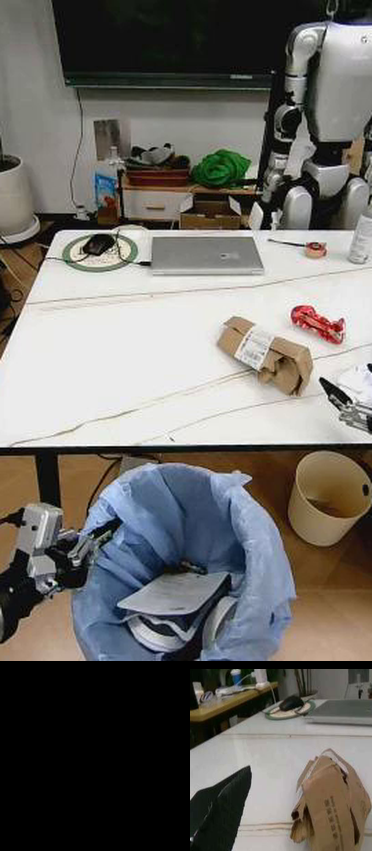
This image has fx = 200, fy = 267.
Tell me how far into the scene the spot at pixel <201, 823> sits, measured from the camera. In inches, please. Roughly is fine.
3 in.
What's the spatial distance between the spot at pixel <328, 817> and the spot at pixel <201, 823> (inches)? Roughly is fine.
5 in.
how far away is the torn cardboard box at <331, 811> from the camera in this shot
In inches, please. Roughly is fine.
7 in.
How much distance lies between the spot at pixel <209, 719> and the torn cardboard box at <331, 811>, point to point (inches)? Roughly is fine.
49 in.
Could you tell me how far apart the spot at pixel <366, 747> and the spot at pixel <319, 696> really are (inches)? Roughly is fine.
87 in.
which is deeper the spot at pixel <352, 674> or the spot at pixel <350, 702>
The spot at pixel <352, 674>.
